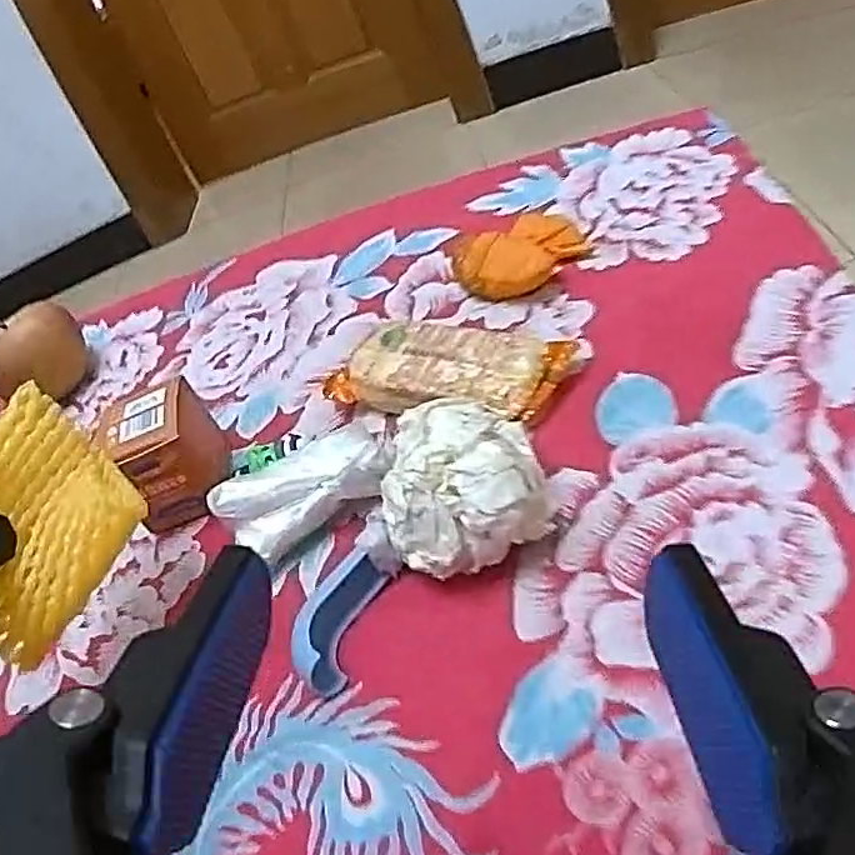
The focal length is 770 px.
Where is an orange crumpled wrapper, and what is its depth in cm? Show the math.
Location: (515, 259)
Opposite edges: (453, 277), (588, 236)
Size in the image = √((588 − 453)² + (277 − 236)²) = 141 px
Real size ≈ 7.2 cm
Distance = focal length × real size / size in the image = 770 × 7.2 / 141 = 39.3 cm
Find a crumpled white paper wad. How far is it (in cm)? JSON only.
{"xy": [465, 484], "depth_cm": 24.4}
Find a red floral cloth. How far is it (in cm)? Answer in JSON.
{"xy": [453, 746], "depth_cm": 21.9}
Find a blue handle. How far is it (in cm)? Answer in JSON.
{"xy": [340, 603], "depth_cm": 27.3}
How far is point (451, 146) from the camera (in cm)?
182.7
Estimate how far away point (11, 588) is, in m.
0.224
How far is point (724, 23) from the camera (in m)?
1.911
